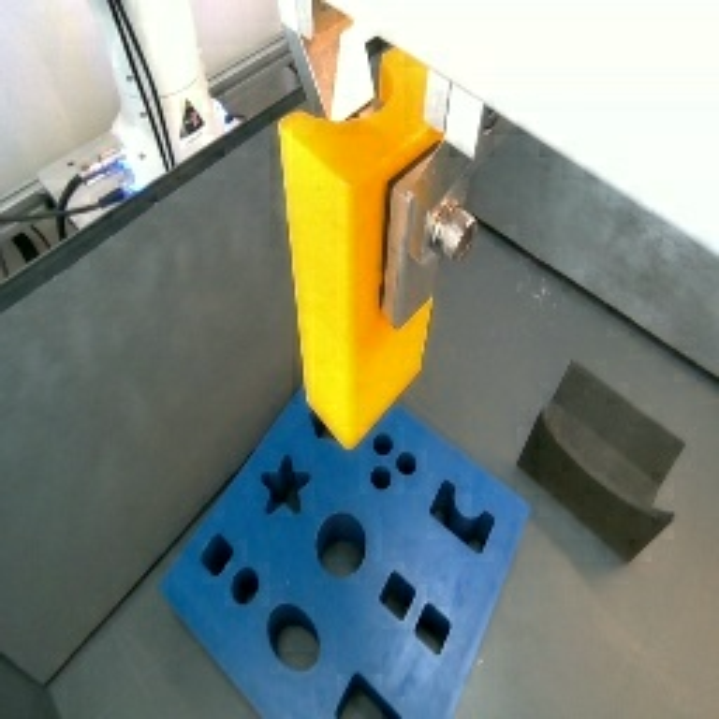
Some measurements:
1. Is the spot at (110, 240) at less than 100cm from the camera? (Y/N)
Y
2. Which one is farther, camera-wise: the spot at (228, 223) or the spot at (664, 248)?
The spot at (664, 248)
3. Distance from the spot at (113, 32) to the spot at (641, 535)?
67.8cm
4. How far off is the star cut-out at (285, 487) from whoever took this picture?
42.8cm
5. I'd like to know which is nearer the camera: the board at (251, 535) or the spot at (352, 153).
The spot at (352, 153)
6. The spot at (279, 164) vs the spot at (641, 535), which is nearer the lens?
The spot at (641, 535)
